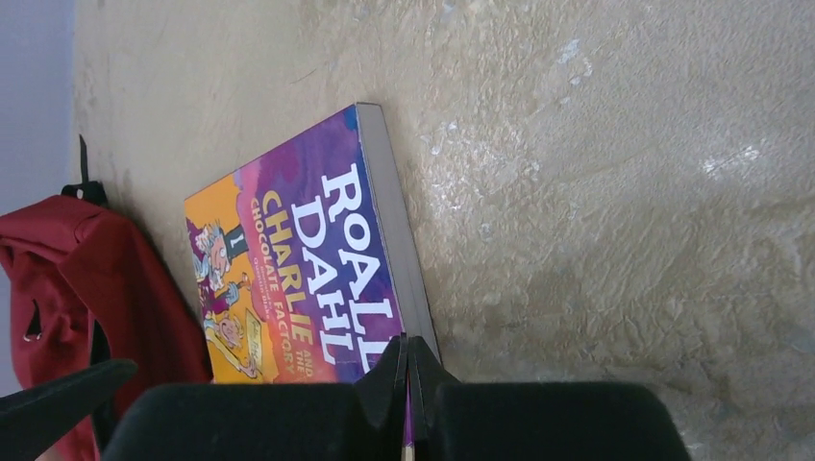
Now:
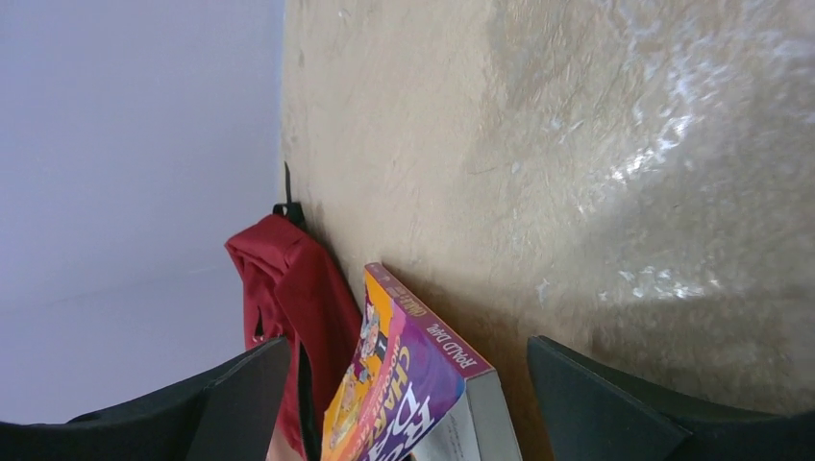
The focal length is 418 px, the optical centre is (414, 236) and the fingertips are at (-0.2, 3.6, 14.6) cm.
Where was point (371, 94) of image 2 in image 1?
[188, 25]
